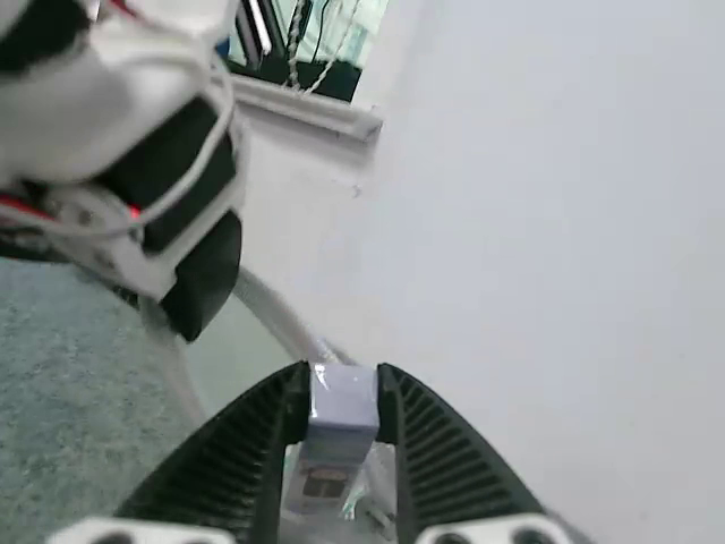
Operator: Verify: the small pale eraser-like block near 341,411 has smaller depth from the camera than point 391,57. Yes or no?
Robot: yes
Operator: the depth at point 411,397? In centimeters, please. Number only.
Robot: 11.0
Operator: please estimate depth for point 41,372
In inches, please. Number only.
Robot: 14.4
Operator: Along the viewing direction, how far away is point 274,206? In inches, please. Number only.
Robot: 26.1
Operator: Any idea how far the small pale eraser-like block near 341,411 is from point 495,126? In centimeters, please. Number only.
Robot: 40.8
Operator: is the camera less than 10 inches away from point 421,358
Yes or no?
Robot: no
